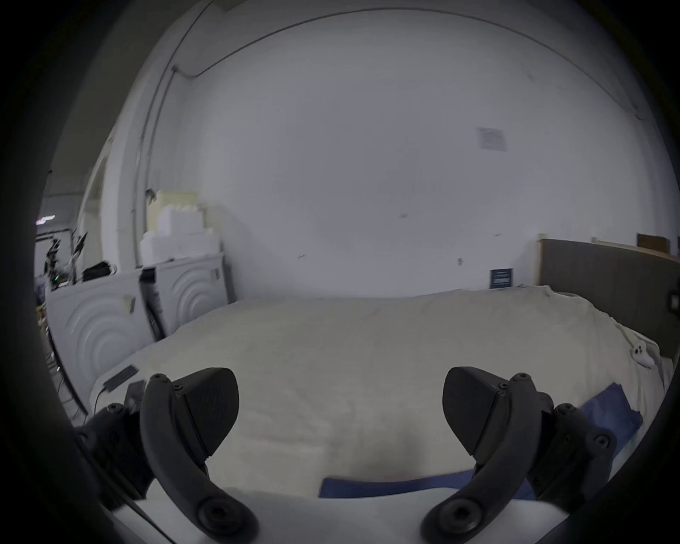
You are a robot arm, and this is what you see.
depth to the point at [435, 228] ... 106 centimeters
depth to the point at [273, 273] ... 134 centimeters
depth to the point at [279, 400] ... 39 centimeters
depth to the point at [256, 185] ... 126 centimeters
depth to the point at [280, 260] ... 131 centimeters
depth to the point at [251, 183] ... 126 centimeters
